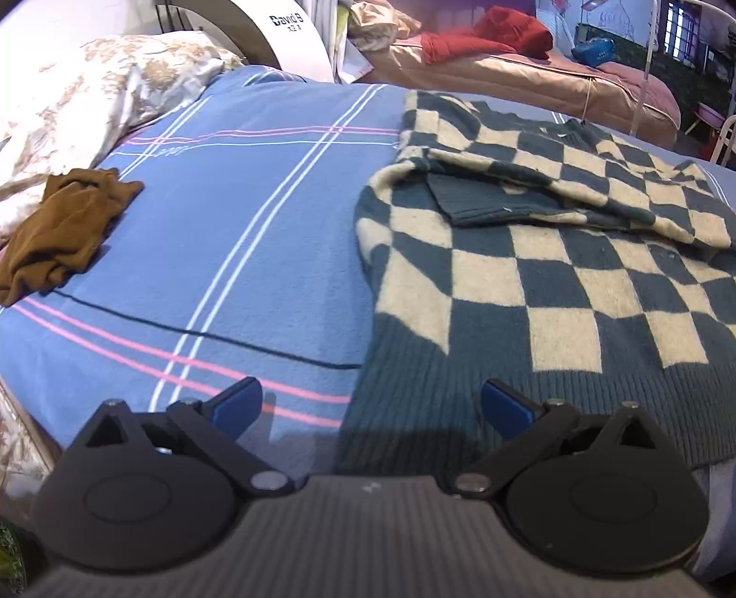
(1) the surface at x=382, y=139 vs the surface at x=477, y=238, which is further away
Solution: Looks like the surface at x=382, y=139.
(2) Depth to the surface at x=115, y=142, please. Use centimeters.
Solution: Depth: 45.5 centimetres.
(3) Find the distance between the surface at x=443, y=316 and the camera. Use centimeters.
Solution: 20.1 centimetres, roughly.
